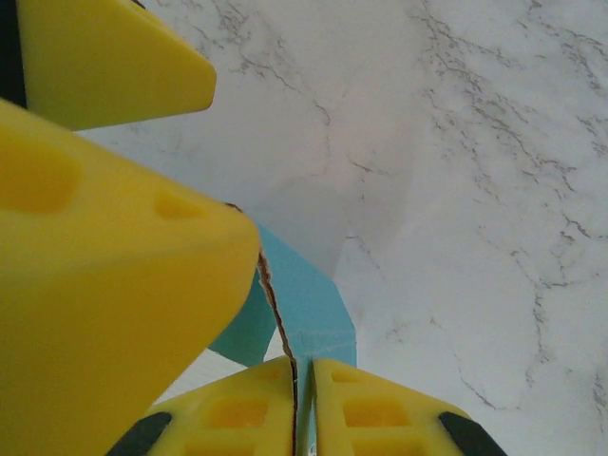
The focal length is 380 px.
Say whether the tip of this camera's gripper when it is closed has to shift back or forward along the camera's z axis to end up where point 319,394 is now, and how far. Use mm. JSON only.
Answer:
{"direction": "back", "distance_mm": 22}

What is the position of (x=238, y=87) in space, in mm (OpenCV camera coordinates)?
(-41, -91, 238)

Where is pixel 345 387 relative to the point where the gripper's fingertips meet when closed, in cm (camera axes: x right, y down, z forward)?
(0.8, -0.5, -2.0)

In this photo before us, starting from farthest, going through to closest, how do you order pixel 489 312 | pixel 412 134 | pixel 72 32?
pixel 412 134, pixel 489 312, pixel 72 32

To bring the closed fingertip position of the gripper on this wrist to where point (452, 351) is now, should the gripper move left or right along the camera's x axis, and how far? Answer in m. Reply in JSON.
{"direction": "right", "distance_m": 0.072}

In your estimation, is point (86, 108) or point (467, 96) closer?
point (86, 108)

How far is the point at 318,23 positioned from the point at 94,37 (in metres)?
0.156

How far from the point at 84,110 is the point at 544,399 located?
22.1cm

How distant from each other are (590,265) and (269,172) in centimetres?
17.0

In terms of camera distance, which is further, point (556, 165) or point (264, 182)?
point (264, 182)

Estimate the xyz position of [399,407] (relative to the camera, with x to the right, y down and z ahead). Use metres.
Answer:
(0.018, 0.032, 0.068)

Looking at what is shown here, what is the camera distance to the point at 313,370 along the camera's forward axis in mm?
83

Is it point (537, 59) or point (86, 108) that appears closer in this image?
point (86, 108)

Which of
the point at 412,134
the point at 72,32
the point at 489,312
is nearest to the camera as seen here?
the point at 72,32

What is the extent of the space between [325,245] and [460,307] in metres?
0.075

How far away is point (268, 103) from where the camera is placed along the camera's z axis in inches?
9.07

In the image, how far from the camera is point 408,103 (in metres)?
0.208

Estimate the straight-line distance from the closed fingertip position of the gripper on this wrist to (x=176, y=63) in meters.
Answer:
0.104

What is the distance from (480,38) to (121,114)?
0.189m

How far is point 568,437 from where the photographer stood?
16.4 cm

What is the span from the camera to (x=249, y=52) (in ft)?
0.787

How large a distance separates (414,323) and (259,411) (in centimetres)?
13.6

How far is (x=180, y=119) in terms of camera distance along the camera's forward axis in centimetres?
24.5

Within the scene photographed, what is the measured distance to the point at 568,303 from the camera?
0.172 m

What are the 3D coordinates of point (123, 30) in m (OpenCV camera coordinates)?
(-0.055, -0.061, 0.113)

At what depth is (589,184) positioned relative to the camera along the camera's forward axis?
0.178 m

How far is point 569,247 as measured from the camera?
0.577ft
